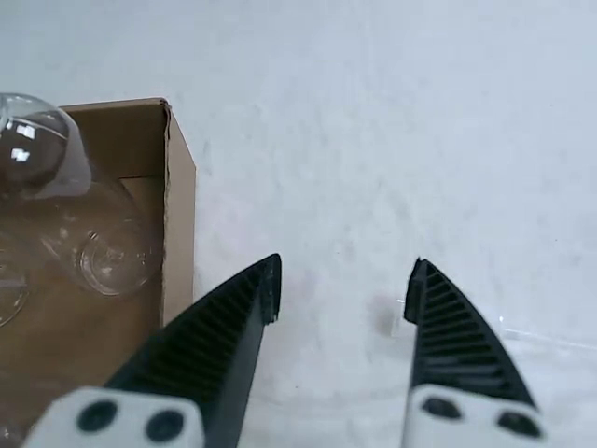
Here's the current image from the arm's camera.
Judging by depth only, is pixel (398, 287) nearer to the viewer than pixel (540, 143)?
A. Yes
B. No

A. Yes

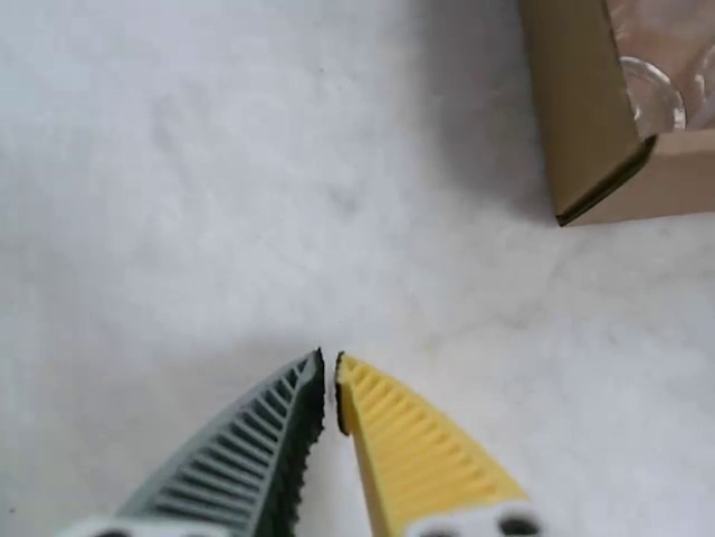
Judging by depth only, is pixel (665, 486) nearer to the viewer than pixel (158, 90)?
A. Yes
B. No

A. Yes

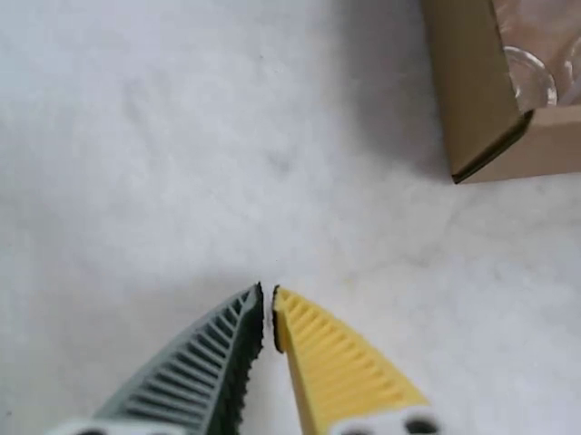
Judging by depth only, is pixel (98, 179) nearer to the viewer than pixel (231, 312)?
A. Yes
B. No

B. No

